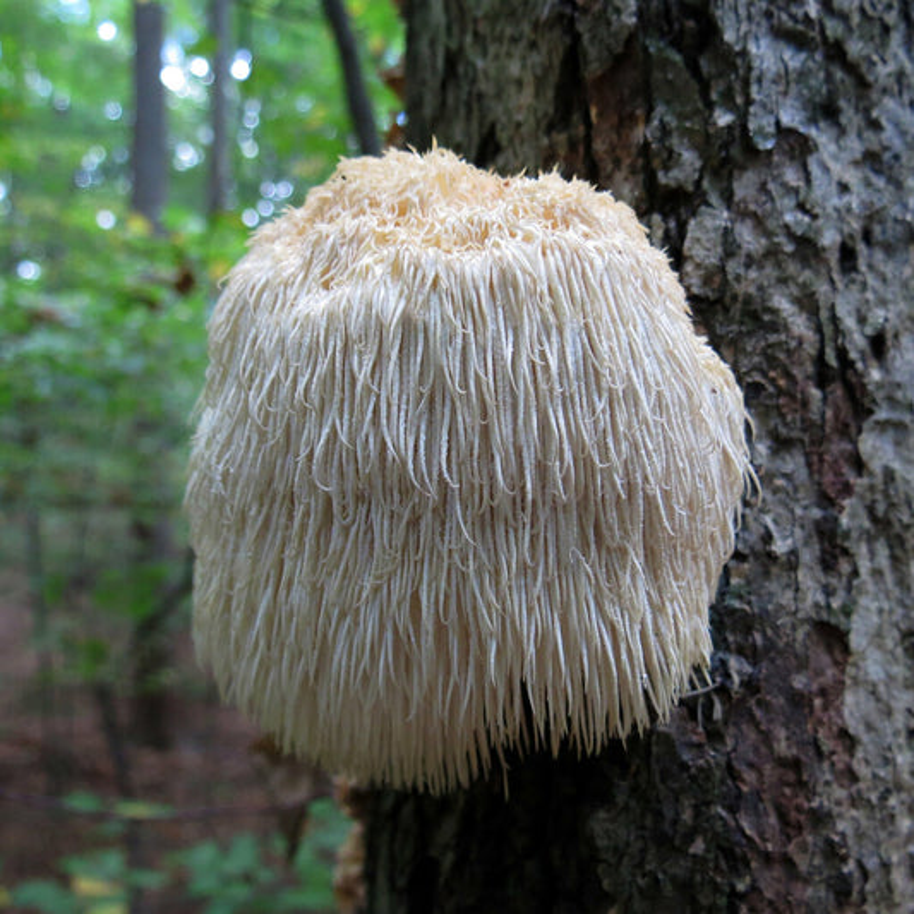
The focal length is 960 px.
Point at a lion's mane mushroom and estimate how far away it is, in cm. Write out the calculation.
Position in the image: (455, 474)
Edges: (434, 787), (475, 170)
Span in pixels = sqrt((475 - 434)**2 + (787 - 170)**2) = 618 px
Real span ~ 20.0 cm
Depth = focal length * real span / span in pixels = 960 * 20.0 / 618 = 31.1 cm
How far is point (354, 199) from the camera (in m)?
0.336
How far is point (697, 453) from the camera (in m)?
0.316
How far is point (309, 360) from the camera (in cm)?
31.2
